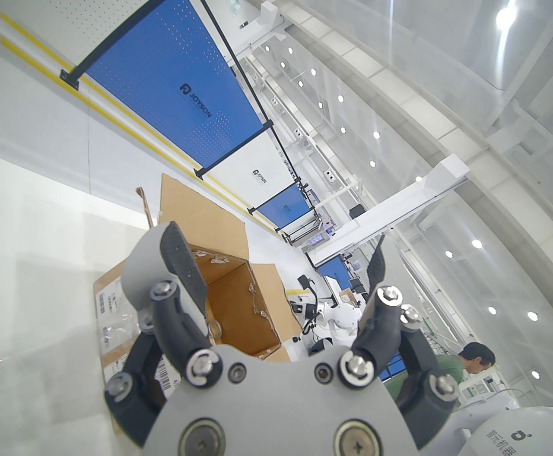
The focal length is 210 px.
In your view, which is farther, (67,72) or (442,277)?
(442,277)

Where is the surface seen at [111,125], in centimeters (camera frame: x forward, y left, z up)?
(164.6, 141.2, 86.3)

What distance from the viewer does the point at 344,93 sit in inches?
240.10

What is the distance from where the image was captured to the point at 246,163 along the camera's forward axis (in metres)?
2.80

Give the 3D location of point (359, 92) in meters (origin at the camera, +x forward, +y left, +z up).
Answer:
(5.896, -2.333, 3.980)

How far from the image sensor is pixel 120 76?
5.041 ft

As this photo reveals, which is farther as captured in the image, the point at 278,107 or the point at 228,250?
the point at 278,107

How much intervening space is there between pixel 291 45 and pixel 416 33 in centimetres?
408.9

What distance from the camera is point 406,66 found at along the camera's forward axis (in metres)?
4.66

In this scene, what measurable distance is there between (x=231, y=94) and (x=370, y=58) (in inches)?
214.41

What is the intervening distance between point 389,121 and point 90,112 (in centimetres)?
635.7

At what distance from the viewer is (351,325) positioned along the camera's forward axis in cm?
61.3

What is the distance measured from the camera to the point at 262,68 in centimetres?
682.3

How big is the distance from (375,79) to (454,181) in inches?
129.08

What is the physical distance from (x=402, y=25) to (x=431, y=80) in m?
1.41

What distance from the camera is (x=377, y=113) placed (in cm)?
565.4

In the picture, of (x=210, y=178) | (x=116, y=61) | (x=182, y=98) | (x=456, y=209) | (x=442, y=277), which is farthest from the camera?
(x=442, y=277)

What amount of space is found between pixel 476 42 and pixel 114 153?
19.423 ft

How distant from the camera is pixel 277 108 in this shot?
6.63 m

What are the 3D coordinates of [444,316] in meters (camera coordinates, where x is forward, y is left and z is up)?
(5.803, -4.839, -2.605)

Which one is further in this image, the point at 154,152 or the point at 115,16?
the point at 154,152

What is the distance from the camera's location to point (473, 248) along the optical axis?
494.5cm

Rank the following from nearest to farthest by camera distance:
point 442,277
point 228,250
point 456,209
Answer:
point 228,250
point 456,209
point 442,277
